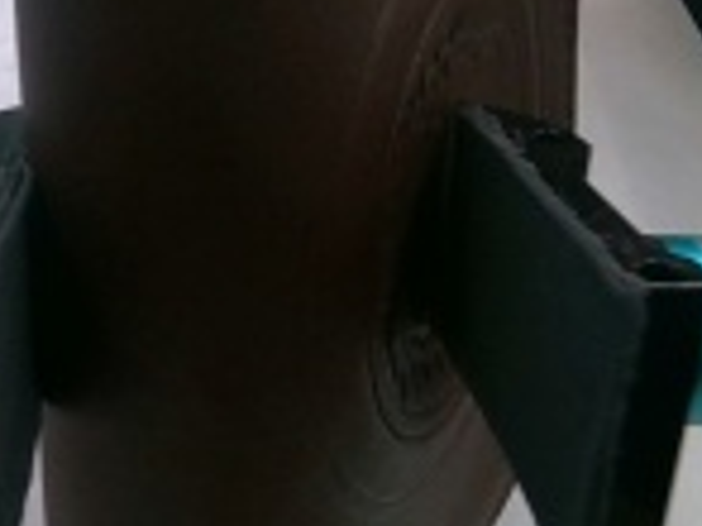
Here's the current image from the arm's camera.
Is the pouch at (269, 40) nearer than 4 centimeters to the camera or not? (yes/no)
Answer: No.
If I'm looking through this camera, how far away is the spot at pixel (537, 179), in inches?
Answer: The range from the camera to the spot at pixel (537, 179) is 3.5 inches.
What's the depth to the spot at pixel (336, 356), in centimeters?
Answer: The range from the camera to the spot at pixel (336, 356) is 9.1 centimeters.
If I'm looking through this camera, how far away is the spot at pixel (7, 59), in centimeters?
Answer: The spot at pixel (7, 59) is at a depth of 20.3 centimeters.
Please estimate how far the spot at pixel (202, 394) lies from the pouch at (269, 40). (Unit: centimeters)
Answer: Measured point to point, the spot at pixel (202, 394) and the pouch at (269, 40) are 2.9 centimeters apart.
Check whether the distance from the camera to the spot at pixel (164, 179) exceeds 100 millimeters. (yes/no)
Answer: No.
